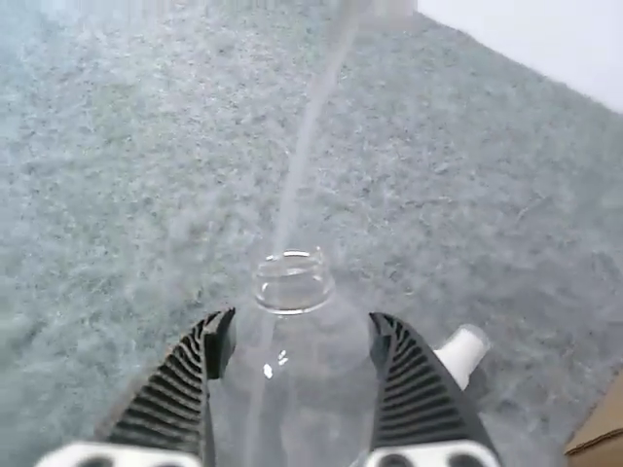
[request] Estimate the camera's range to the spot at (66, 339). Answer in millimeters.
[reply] About 206 mm.
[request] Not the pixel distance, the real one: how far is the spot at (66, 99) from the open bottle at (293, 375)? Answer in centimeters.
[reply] Just about 24.8 cm.
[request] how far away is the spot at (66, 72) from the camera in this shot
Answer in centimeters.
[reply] Maybe 31.6 cm.
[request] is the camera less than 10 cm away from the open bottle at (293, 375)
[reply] no
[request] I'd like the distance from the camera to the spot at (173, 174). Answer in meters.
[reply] I'd say 0.262 m.
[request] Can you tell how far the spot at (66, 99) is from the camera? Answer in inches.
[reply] Around 11.8 in.
